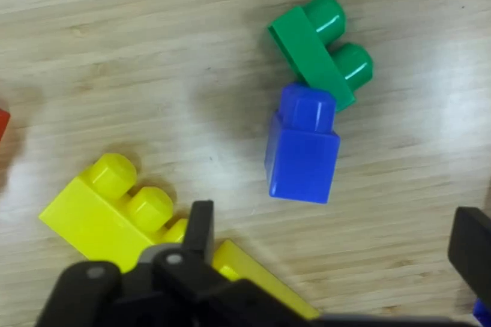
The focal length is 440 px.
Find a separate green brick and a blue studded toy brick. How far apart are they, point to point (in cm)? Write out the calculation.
Separate green brick: at (308, 27), depth ~ 23.2 cm
Blue studded toy brick: at (303, 140), depth ~ 22.5 cm
Difference across the image ~ 6.0 cm
Depth difference = 23.2 - 22.5 = 0.7 cm
Total distance = sqrt(difference across the image**2 + depth difference**2) = sqrt(6.0**2 + 0.7**2) = 6.0 cm
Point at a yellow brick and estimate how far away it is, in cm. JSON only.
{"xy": [108, 222], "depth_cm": 27.1}
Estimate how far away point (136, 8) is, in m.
0.26
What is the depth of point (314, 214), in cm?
30.7
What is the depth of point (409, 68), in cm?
27.4
